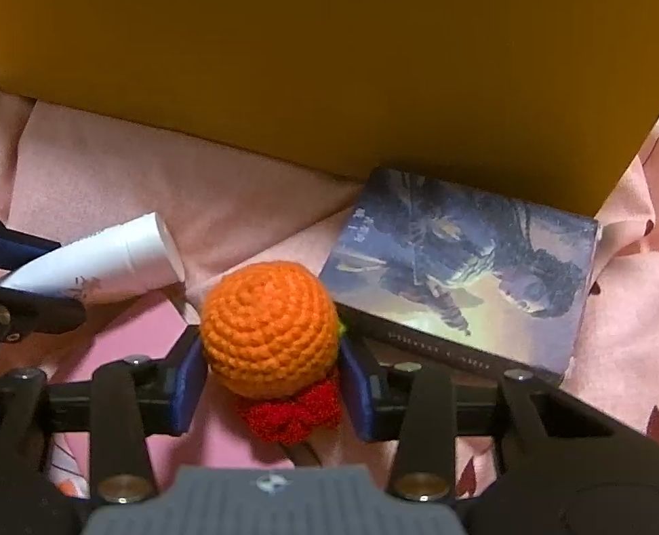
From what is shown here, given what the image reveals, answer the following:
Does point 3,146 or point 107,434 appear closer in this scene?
point 107,434

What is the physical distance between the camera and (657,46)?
0.124 meters

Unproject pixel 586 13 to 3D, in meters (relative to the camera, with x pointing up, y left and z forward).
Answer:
(0.073, -0.080, 0.124)

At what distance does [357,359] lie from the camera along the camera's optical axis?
0.125 m

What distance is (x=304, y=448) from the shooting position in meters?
0.151

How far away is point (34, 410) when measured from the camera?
73 mm

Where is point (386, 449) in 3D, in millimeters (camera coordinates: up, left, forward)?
(-56, -18, 148)

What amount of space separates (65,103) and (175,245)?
95mm

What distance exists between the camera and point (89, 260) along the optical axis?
0.523 feet

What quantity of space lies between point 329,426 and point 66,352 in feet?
0.339

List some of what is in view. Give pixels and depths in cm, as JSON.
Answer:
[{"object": "crochet ball", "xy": [268, 327], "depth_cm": 12.9}, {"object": "tube", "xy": [110, 262], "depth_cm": 16.1}, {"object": "red knitted tuft", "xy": [292, 412], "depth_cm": 13.7}]

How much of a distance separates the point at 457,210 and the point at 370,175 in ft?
0.118

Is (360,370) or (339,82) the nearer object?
(360,370)

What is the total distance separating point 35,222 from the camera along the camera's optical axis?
0.648ft

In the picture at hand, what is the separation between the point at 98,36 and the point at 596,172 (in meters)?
0.201

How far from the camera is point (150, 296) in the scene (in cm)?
18.4

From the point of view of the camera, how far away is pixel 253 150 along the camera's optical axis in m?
0.205

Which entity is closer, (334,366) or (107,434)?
(107,434)
